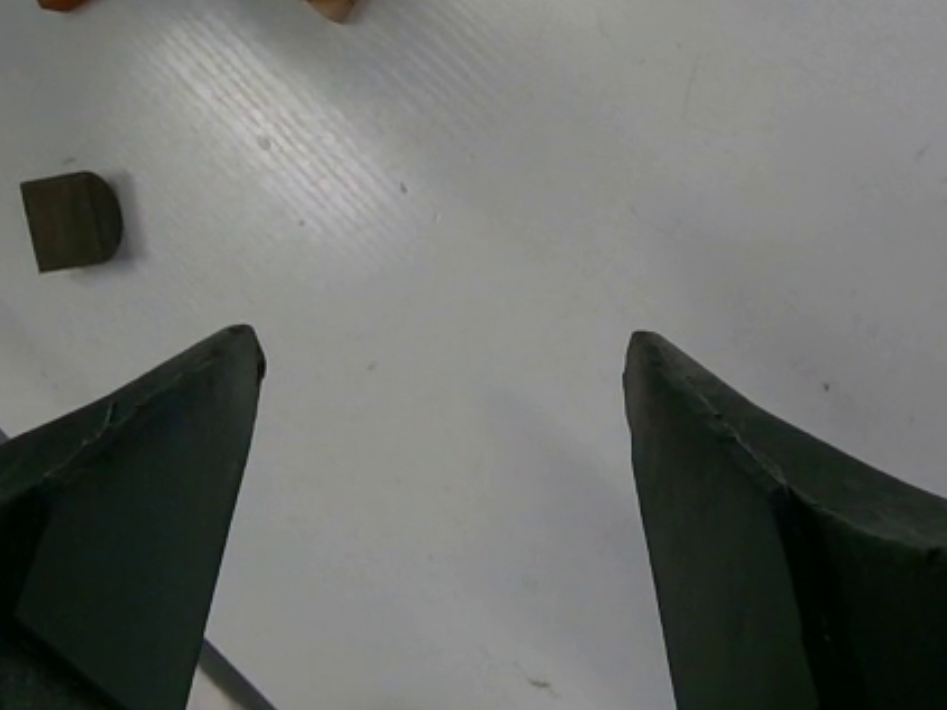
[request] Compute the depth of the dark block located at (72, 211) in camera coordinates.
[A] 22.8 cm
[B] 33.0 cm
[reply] [B]
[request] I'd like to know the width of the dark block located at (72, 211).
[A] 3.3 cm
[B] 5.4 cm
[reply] [A]
